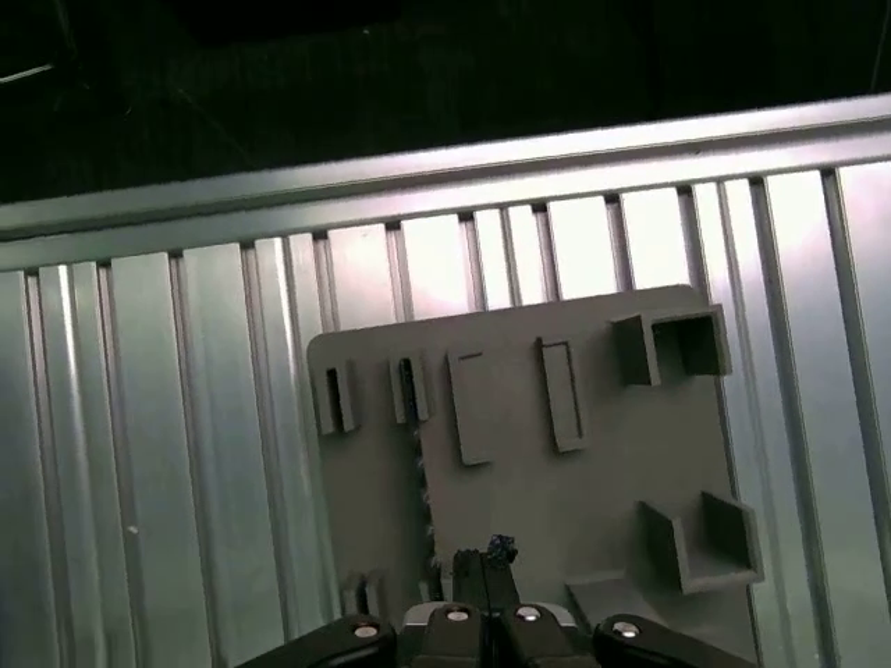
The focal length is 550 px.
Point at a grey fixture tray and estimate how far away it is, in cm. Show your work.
Position in the image: (564, 420)
Endpoints: (331, 524), (727, 469)
Apparent size = sqrt((727 - 331)**2 + (524 - 469)**2) = 400 px
Real size ~ 20.7 cm
Depth = focal length * real size / apparent size = 550 * 20.7 / 400 = 28.5 cm
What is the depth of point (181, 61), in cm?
110.0
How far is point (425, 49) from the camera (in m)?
1.093
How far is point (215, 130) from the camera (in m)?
1.093
